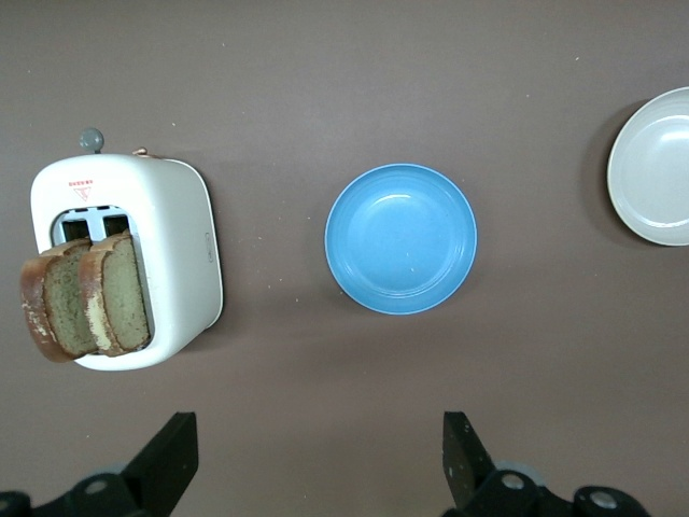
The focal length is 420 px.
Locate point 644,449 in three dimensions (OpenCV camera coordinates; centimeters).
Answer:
(43.9, 27.7, 61.4)

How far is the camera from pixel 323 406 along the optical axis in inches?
23.96

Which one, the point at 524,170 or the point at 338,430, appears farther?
the point at 338,430

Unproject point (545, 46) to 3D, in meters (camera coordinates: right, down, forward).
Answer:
(0.252, -0.277, 0.529)

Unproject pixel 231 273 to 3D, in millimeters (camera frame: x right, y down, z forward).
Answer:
(-161, 14, 578)

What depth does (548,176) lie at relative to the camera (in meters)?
0.55

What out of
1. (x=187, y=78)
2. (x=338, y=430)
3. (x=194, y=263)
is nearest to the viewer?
(x=194, y=263)

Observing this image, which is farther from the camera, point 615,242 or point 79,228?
point 615,242

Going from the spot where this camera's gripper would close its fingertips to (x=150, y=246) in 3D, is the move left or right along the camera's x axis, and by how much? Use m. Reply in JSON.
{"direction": "left", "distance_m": 0.186}

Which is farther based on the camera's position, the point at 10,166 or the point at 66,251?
the point at 10,166

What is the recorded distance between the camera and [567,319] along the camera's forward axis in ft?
1.92

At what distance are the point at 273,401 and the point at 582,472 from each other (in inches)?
18.68

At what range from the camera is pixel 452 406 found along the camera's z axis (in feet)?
1.99

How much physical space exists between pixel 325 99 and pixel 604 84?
1.186ft

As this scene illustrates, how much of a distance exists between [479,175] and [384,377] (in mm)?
311

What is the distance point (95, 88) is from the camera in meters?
0.54

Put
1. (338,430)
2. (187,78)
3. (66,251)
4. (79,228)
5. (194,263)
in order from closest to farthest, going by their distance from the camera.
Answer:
(66,251) → (79,228) → (194,263) → (187,78) → (338,430)

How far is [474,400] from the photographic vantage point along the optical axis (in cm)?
60.4

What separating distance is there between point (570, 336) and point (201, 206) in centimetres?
53.2

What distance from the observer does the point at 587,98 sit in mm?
538

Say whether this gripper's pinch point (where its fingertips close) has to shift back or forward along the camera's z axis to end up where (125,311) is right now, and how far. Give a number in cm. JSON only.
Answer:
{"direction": "forward", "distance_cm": 22.0}

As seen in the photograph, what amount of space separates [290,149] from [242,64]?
0.12 metres

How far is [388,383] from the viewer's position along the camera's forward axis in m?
0.60

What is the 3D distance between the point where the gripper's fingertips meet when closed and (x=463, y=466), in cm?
6.2

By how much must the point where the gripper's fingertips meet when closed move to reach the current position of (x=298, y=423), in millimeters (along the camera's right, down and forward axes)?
(-62, 175, 449)

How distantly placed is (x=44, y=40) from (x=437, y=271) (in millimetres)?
592

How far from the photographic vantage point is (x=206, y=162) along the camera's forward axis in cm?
55.4
